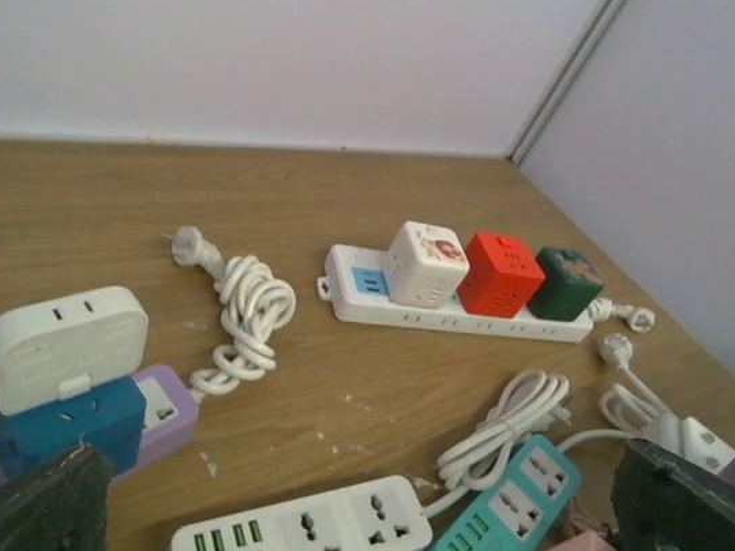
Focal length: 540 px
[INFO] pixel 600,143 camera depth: 86.6 cm
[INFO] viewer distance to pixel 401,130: 80.7 cm
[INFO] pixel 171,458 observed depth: 34.2 cm
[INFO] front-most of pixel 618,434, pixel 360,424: Pixel 360,424
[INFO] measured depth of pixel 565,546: 33.7 cm
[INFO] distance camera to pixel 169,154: 58.1 cm
